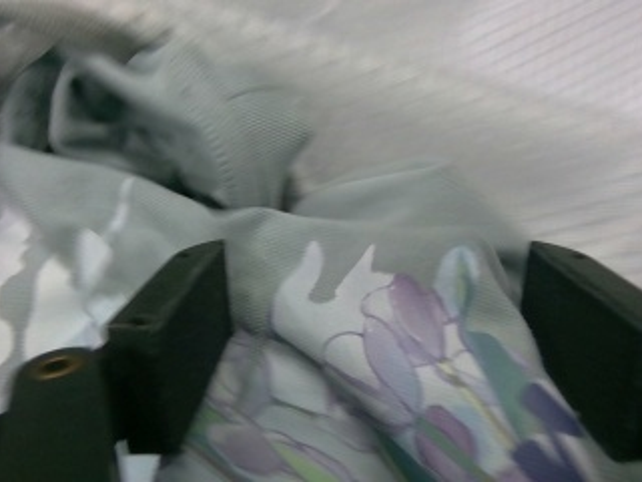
Input: the spot at (324, 231) or the spot at (73, 33) nearer to camera
Output: the spot at (324, 231)
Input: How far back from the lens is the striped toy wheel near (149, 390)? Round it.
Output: no striped toy wheel visible
Input: i need the depth for the spot at (382, 227)
Round it.
Output: about 4 inches
